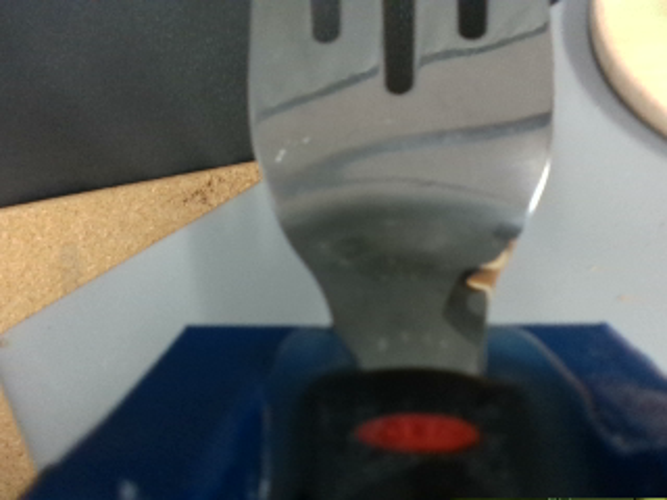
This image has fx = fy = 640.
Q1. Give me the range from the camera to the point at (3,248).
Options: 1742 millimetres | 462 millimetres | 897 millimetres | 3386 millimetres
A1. 462 millimetres

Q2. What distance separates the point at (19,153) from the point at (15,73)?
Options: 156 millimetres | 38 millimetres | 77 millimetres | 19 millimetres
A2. 77 millimetres

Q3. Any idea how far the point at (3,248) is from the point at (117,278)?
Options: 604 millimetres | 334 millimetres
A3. 334 millimetres

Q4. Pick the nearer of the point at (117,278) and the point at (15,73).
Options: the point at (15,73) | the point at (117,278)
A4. the point at (117,278)

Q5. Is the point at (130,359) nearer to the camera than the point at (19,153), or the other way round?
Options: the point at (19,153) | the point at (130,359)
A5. the point at (130,359)

